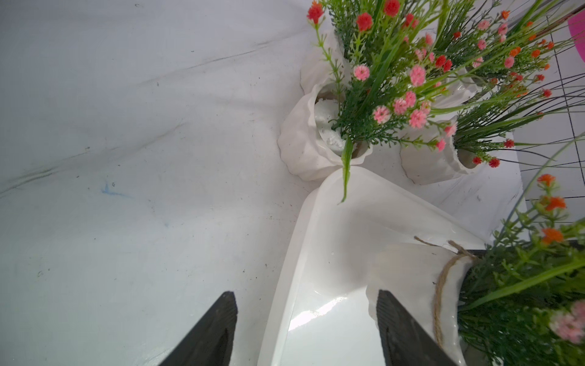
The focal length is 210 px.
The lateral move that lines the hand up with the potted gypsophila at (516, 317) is 4.9 in right.
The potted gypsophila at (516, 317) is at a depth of 4.7 in.
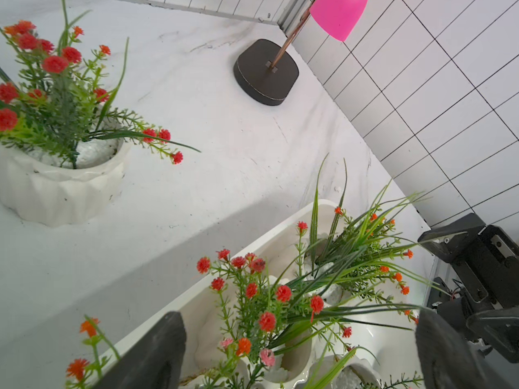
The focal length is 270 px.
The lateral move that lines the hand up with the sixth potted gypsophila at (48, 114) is 5.8 in left.
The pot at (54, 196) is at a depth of 8.3 in.
